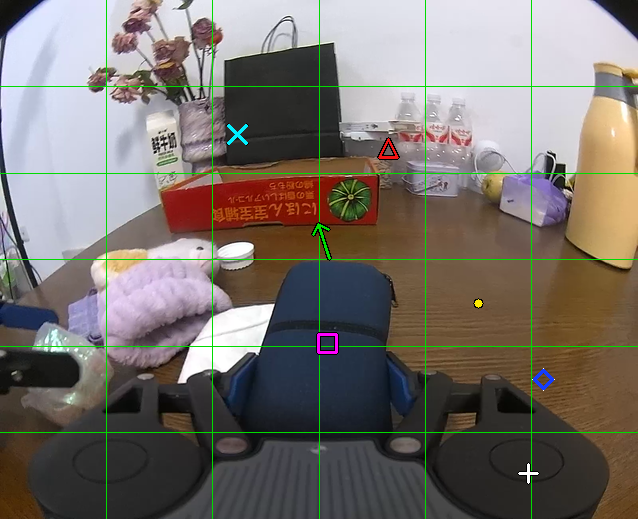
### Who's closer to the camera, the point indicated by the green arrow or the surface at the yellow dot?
surface at the yellow dot

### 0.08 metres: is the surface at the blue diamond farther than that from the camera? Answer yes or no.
Yes.

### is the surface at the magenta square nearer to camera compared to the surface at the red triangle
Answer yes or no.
Yes.

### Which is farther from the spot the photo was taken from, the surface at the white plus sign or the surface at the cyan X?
surface at the cyan X

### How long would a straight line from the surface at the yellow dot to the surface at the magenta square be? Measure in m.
0.173

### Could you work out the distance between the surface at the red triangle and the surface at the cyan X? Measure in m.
0.330

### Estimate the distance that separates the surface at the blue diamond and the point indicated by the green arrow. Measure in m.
0.338

